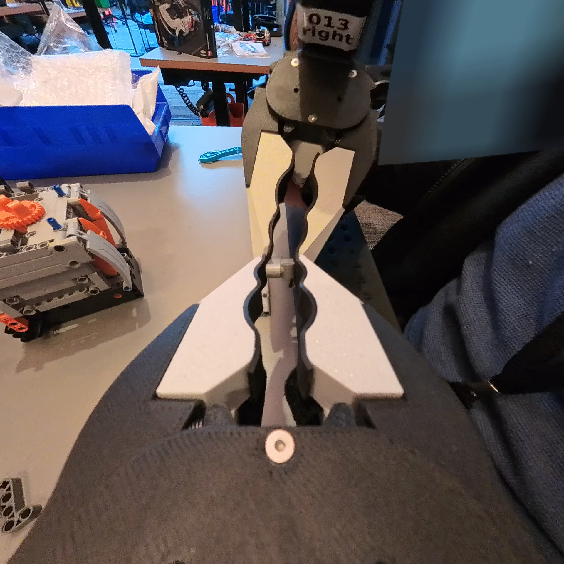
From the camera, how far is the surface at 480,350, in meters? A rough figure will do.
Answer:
Approximately 0.18 meters
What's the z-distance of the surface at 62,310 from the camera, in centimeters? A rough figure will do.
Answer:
Approximately 22 centimeters
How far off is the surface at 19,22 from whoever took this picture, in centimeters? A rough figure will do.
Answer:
Approximately 174 centimeters
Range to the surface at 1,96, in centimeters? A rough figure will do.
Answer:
Approximately 30 centimeters
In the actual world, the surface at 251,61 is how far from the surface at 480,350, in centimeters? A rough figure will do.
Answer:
Approximately 169 centimeters
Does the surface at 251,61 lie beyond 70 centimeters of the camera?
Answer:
Yep
